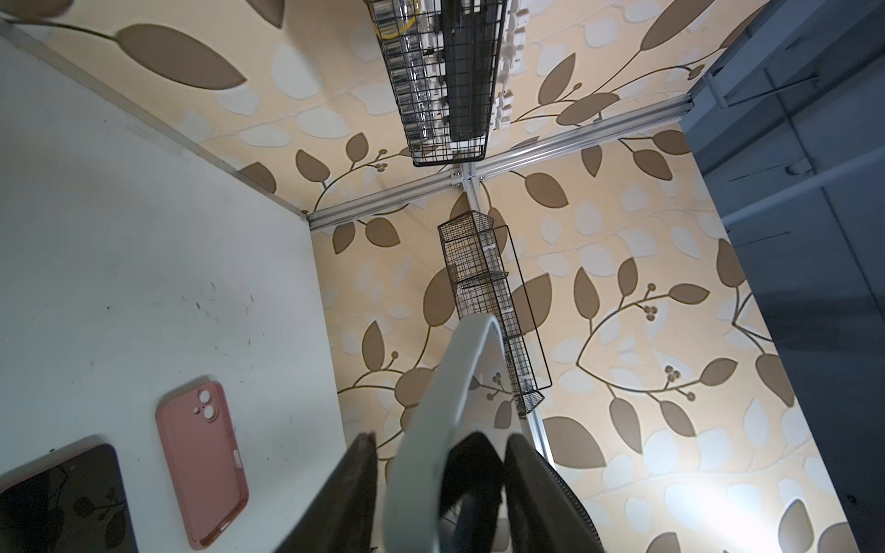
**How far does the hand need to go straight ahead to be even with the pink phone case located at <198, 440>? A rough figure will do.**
About 169 mm.

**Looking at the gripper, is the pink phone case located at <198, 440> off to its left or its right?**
Left.

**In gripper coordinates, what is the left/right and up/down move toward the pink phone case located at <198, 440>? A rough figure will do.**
273 mm to the left / 223 mm down.

